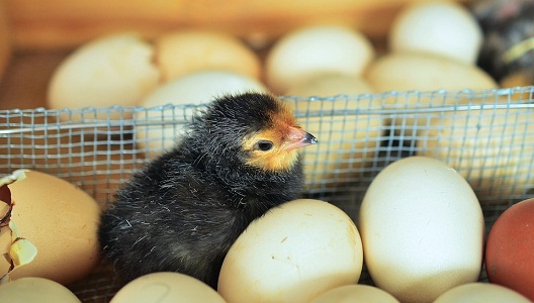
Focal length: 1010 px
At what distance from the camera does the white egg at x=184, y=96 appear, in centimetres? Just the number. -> 40.9
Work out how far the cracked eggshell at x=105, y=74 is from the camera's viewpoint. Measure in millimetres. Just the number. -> 446
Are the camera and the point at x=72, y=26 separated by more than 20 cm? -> Yes
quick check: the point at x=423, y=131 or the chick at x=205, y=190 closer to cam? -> chick at x=205, y=190
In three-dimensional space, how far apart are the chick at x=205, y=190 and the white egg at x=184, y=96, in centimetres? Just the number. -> 7.2
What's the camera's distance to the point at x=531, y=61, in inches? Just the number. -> 18.4
